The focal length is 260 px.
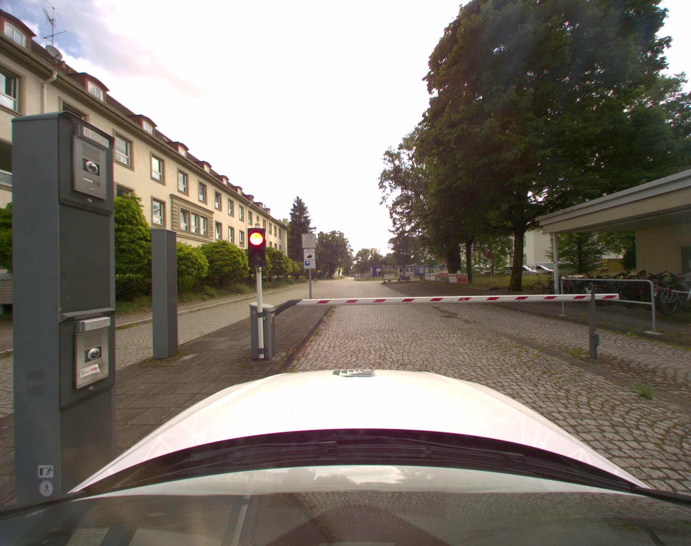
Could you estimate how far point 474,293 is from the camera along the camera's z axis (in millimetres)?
16495

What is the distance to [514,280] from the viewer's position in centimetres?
1654

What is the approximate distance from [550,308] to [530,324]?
8.45 feet

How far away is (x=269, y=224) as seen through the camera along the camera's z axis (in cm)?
4682

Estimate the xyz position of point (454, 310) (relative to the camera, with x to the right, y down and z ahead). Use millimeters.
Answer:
(4629, 1697, 11448)

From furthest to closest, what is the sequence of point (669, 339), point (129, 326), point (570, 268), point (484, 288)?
point (570, 268) → point (484, 288) → point (129, 326) → point (669, 339)

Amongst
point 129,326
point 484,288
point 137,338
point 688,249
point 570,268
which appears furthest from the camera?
point 570,268

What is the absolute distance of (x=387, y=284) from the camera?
122 ft

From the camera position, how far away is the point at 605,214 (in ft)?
29.6

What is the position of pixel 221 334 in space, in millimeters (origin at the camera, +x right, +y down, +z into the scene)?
(-3040, 1474, 6080)

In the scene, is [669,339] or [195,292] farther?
[195,292]

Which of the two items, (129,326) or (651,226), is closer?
(129,326)

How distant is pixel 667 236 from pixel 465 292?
396 inches

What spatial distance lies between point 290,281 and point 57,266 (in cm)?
4348

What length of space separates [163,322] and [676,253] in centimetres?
2036

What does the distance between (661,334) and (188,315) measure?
50.3 feet

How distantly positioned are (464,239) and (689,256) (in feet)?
51.6

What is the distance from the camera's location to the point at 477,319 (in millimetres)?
9136

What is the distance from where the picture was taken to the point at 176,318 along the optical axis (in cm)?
1102

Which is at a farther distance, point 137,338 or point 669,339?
point 137,338

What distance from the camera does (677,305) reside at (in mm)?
7390

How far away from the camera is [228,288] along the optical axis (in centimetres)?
2275

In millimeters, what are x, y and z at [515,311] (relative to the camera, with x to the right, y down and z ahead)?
(6418, 1530, 10034)
